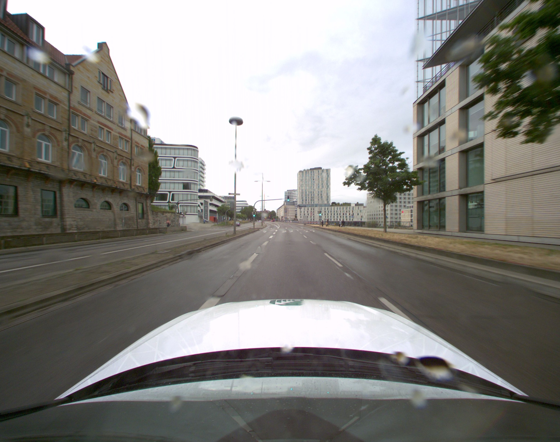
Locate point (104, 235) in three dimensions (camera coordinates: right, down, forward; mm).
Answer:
(-16438, 1426, 19191)

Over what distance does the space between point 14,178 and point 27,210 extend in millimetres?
2528

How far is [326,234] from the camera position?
21.9 meters

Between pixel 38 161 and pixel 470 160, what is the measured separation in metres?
36.4

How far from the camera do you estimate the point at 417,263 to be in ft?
24.1

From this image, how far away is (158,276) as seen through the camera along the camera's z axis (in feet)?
20.6

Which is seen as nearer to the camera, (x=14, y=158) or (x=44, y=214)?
(x=14, y=158)

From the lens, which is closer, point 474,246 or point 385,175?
point 474,246

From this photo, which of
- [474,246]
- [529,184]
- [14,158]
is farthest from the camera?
[14,158]

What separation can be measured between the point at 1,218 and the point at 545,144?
3565cm

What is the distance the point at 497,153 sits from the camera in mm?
14661

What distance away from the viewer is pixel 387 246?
10754 millimetres

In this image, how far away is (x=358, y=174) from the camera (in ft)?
68.7

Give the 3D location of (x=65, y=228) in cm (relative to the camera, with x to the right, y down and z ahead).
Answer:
(-2005, 77, 1925)

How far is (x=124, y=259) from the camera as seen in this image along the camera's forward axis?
800cm

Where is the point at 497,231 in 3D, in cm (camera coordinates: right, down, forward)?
(1499, 84, 1473)

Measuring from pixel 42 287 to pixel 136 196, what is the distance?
29.4 m

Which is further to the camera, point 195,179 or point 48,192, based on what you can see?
point 195,179

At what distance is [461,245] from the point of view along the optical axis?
29.6 ft

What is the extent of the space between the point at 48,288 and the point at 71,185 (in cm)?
2213

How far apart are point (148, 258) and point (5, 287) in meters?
3.49

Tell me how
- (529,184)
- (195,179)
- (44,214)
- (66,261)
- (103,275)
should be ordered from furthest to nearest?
(195,179) > (44,214) > (529,184) > (66,261) > (103,275)

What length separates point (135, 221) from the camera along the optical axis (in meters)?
28.5
